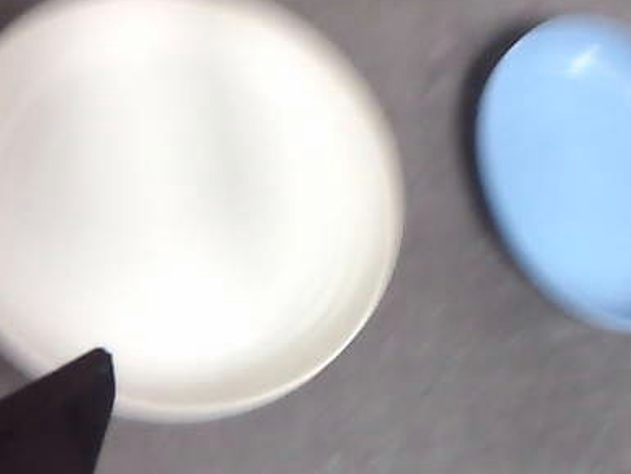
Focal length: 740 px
Seen from the camera, the blue plate near (603, 169) lies at a depth of 49 cm.
Along where the gripper points, the separation between its tips and the white plate near (167, 184) is 23 cm.
The off-center distance of the blue plate near (603, 169) from the gripper centerline is 14 cm right.
